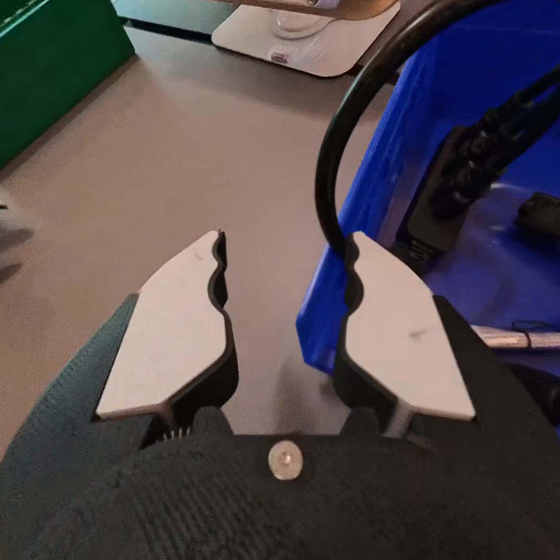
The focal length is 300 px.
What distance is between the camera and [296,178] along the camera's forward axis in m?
0.30

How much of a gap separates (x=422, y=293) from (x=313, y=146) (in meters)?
0.26

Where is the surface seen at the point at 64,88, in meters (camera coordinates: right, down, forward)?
(-0.291, -0.263, 0.388)

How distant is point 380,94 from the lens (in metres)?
0.31

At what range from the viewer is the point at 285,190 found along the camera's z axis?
294 mm

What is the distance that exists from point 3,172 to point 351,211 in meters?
0.48

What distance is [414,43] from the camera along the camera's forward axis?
0.08 m

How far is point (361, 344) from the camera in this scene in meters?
0.08

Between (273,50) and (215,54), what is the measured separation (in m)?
0.09

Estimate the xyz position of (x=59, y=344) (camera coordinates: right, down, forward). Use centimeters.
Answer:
(-20.2, 5.7, 28.7)

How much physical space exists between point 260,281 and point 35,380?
0.714 ft

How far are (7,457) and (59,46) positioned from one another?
0.50m

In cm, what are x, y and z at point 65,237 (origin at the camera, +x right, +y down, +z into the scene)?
(-23.4, -5.0, 33.1)

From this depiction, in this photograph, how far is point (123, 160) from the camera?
0.35 meters

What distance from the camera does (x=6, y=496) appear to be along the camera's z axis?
0.05 meters

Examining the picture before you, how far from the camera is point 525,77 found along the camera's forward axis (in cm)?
22.7

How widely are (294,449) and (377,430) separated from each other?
1.7 centimetres

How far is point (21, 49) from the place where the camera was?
0.33m
